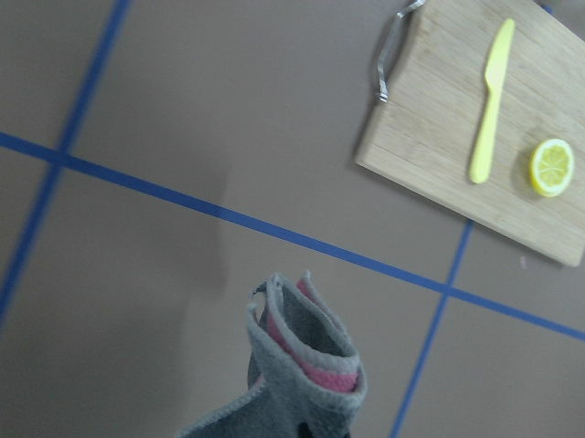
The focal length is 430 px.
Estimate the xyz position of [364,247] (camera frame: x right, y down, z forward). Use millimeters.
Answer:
(71, 26, 424)

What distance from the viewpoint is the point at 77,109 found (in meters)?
0.325

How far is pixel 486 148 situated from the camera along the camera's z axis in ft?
1.441

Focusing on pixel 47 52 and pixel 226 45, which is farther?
pixel 226 45

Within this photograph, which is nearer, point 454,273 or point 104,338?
point 104,338

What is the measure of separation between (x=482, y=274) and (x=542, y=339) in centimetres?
13.7

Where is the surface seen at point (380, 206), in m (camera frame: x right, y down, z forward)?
(0.088, -0.015, 0.426)

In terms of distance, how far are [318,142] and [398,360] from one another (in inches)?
9.69

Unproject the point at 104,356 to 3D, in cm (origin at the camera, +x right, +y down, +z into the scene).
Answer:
(-15.5, 11.1, 35.0)

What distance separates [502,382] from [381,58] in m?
0.401

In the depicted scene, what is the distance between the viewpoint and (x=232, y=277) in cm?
38.1

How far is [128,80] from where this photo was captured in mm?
335

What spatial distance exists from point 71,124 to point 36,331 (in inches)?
6.44

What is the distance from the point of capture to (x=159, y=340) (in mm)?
364

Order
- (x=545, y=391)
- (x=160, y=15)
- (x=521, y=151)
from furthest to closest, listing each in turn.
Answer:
(x=545, y=391)
(x=521, y=151)
(x=160, y=15)

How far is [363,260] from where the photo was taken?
1.396 feet

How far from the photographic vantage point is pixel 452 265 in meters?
0.464

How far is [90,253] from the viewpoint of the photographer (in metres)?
0.338

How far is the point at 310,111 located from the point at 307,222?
0.102m

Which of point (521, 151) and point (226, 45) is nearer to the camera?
point (226, 45)

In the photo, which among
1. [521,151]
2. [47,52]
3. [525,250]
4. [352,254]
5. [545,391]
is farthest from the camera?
[545,391]

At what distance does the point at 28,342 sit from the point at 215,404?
164 millimetres

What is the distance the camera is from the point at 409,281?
17.62 inches
